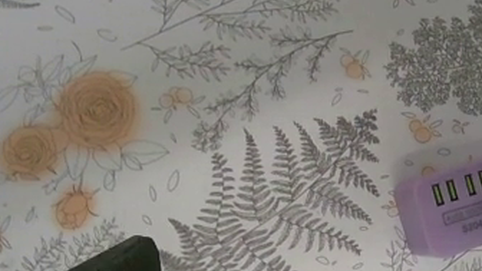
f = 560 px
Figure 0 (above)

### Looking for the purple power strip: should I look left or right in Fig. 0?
right

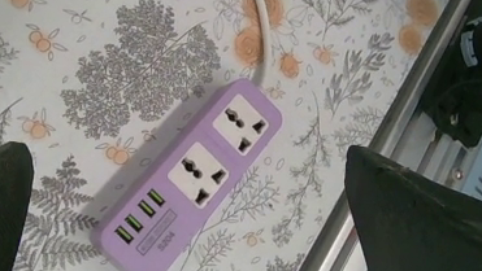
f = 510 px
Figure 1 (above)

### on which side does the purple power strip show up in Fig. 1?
left

